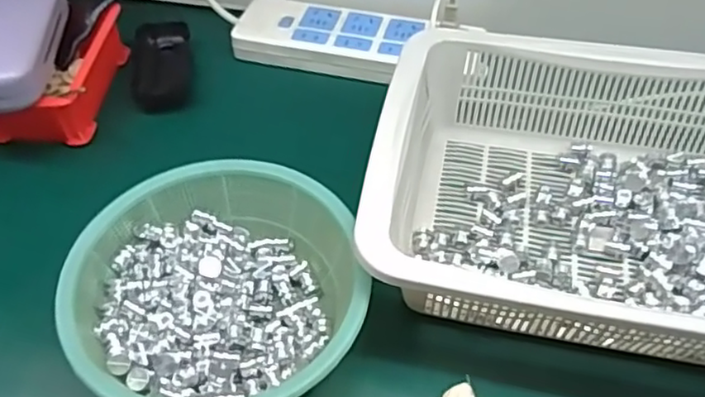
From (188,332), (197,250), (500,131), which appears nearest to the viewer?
(188,332)

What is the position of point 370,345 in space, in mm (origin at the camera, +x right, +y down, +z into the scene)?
(13, 102, 444)

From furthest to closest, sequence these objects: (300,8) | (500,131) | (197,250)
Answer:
(300,8) > (500,131) > (197,250)

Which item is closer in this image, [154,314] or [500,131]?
[154,314]

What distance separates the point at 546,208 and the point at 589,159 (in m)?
0.07

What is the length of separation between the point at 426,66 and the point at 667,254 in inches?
8.55

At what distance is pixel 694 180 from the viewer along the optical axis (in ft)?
1.66

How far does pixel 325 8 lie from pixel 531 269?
34.2 centimetres

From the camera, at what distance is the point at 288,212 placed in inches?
18.21

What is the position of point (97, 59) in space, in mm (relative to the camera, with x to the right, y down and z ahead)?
(-228, -124, 568)

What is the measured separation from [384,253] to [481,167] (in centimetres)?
18.4

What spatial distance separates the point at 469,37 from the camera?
50.3cm

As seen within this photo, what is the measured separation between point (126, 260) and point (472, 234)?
0.24 m

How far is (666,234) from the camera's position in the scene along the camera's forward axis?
45.8 centimetres

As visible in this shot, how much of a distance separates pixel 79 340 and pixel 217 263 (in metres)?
0.10

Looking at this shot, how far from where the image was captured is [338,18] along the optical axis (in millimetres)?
633

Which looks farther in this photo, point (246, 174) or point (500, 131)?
point (500, 131)

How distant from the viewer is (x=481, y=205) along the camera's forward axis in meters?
0.49

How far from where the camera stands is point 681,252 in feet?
1.45

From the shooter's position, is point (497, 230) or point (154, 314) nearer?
point (154, 314)

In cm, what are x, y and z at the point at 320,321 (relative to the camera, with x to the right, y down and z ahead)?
(-2.1, 8.1, 41.8)

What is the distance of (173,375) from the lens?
379 mm

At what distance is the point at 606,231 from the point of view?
475 millimetres
